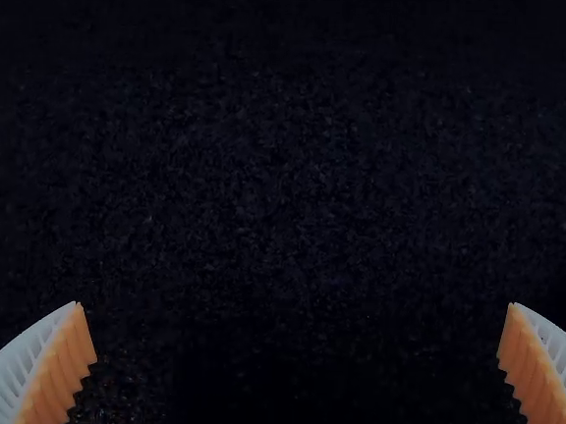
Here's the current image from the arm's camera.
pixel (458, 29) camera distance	19.8 cm
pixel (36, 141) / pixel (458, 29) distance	17.0 cm
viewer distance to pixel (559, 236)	17.3 cm
